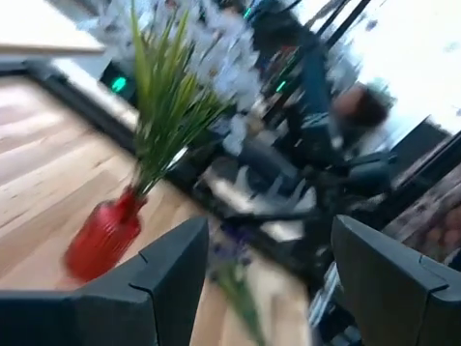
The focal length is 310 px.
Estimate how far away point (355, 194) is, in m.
0.499
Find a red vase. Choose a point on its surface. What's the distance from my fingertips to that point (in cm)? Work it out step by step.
Where the fingertips would meet: at (274, 231), depth: about 11.0 cm
Red vase: at (109, 232), depth: about 34.0 cm
Ahead = object depth - fingertip depth = 34.0 - 11.0 = 23.0 cm
Right of the fingertips: about -15.8 cm
Down from the fingertips: about 4.2 cm
Total distance = sqrt(ahead^2 + right^2 + down^2) = sqrt(23.0^2 + (-15.8)^2 + 4.2^2) = 28.2 cm
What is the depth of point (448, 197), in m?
2.663
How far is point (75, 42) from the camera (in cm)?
88.3
